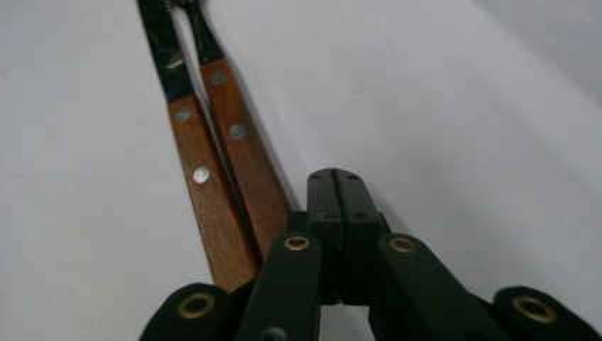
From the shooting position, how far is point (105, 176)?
0.406 feet

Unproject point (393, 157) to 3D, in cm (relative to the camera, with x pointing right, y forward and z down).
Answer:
(3.5, 11.6, -0.5)

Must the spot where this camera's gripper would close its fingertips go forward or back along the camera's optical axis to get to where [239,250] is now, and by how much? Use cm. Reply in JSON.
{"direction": "back", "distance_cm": 2.7}

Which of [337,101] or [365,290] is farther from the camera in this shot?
[337,101]

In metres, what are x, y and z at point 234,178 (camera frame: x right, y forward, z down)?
(-0.020, 0.095, 0.002)

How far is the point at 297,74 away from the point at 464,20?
77mm

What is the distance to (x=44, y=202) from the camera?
4.82 inches

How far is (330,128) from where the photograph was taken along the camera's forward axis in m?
0.122

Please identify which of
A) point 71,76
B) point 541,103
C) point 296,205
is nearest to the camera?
point 296,205

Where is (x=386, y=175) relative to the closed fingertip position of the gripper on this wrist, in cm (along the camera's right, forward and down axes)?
(2.3, 0.1, -0.5)

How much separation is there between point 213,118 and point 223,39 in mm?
51

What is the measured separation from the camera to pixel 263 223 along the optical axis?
8.8 cm

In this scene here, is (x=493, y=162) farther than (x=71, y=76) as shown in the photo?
No

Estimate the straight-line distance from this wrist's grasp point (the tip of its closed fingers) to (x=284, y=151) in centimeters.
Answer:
2.2

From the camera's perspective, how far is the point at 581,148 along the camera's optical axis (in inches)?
4.37

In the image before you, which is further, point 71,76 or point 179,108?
point 71,76

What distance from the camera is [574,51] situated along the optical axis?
124 mm

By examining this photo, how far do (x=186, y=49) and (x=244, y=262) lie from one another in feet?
0.346

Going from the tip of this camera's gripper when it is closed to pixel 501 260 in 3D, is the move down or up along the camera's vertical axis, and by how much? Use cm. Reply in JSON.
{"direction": "down", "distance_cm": 2.3}

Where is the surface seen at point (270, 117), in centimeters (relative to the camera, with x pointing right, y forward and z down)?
(-1.2, 12.6, -2.2)

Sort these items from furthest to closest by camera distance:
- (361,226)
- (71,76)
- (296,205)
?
(71,76)
(296,205)
(361,226)

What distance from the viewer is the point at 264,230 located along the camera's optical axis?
8.7 cm

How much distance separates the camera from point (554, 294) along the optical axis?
9.6cm

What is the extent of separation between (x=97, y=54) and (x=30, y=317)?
0.114 metres

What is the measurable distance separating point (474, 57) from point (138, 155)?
5.70 inches

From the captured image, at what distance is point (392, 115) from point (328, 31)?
0.050m

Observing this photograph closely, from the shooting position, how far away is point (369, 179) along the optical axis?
0.373 ft
